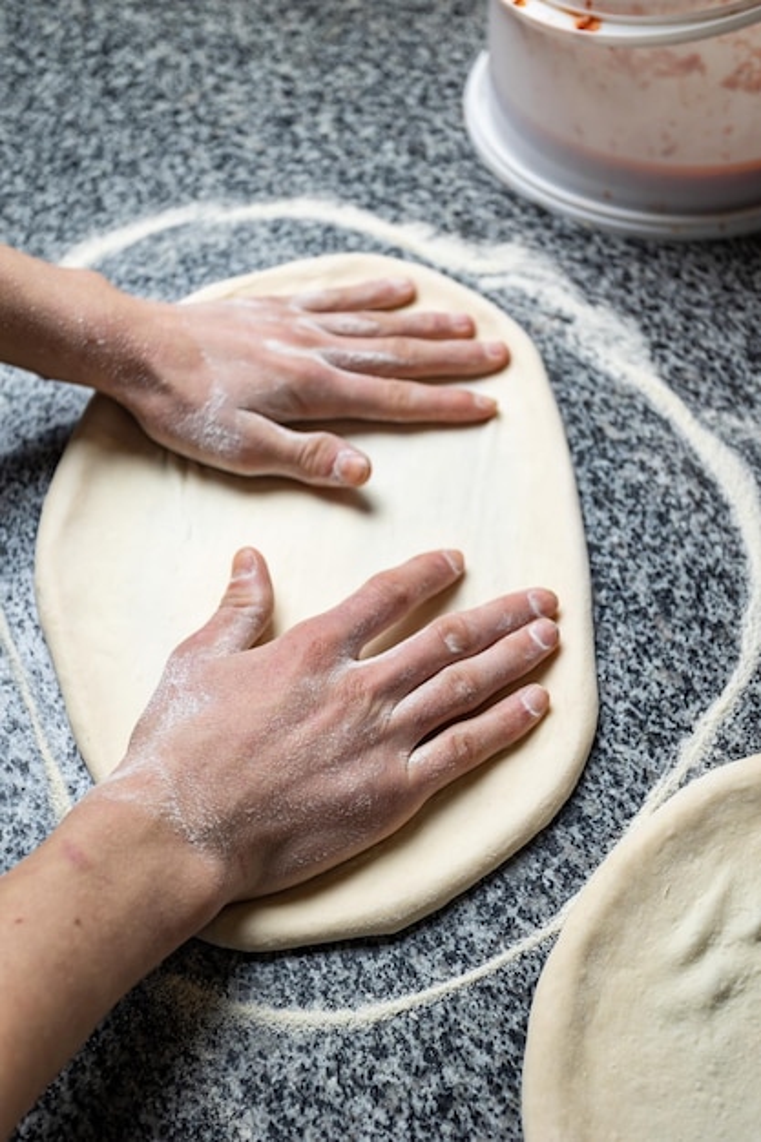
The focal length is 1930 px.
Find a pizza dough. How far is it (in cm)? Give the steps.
Position in the image: (316, 557)
Edges: (75, 436), (584, 754)
Size in pixels = sqrt((584 - 75)**2 + (754 - 436)**2) = 600 px
True size ~ 24.5 cm
Depth = focal length * true size / size in pixels = 1930 * 24.5 / 600 = 78.8 cm
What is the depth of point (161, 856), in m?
0.69
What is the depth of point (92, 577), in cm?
78.5
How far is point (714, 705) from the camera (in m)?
0.77
